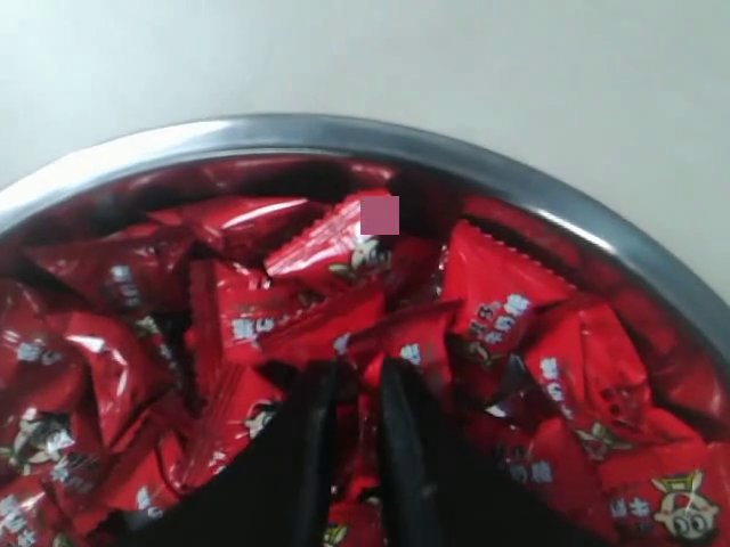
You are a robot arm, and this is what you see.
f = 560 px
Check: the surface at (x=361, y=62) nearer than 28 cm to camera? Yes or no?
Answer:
yes
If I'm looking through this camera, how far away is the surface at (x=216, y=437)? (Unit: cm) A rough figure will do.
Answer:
roughly 13 cm
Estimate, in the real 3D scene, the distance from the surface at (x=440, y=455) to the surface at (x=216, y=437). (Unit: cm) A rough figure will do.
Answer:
roughly 7 cm
